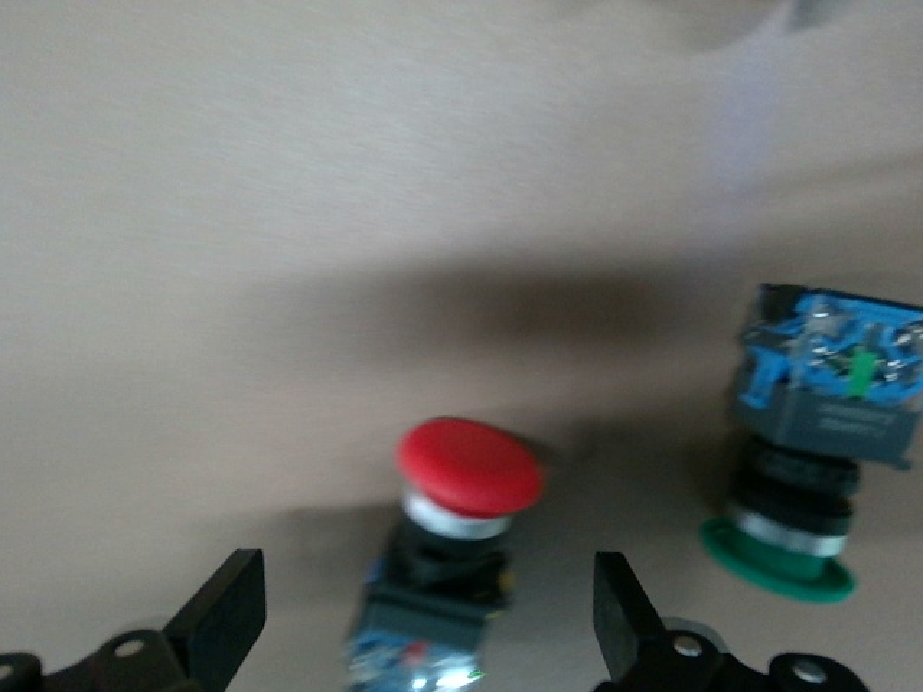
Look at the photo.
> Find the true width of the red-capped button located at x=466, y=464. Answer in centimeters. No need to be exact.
Approximately 4 centimeters.
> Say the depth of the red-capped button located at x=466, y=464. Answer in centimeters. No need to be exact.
Close to 15 centimeters.
